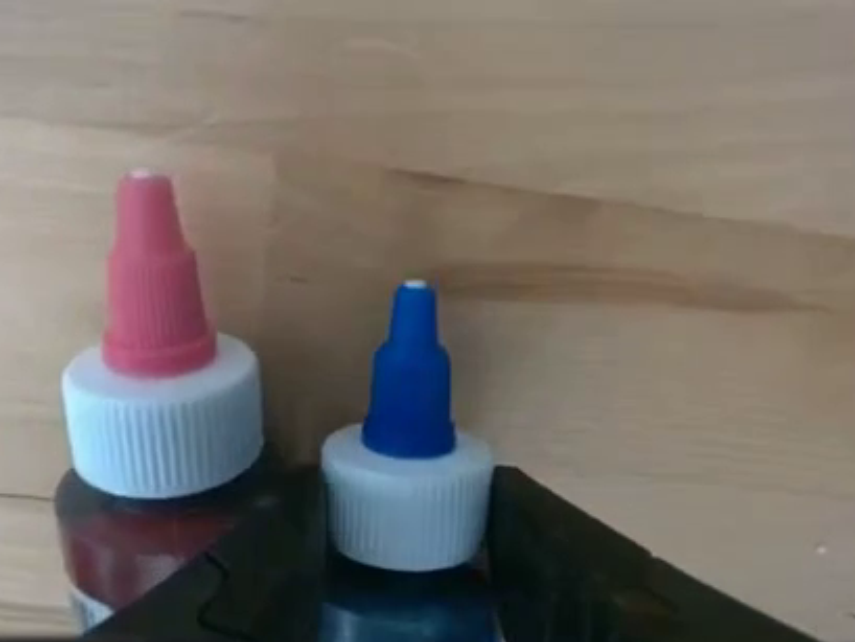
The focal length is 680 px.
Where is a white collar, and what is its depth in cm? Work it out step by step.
Location: (406, 509)
Edges: (329, 494), (488, 506)
Size in pixels = √((488 - 329)² + (506 - 494)²) = 159 px
Actual size ≈ 2.2 cm
Depth = focal length × actual size / size in pixels = 680 × 2.2 / 159 = 9.4 cm
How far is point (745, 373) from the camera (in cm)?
11.2
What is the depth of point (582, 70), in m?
0.093
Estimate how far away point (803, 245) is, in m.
0.104
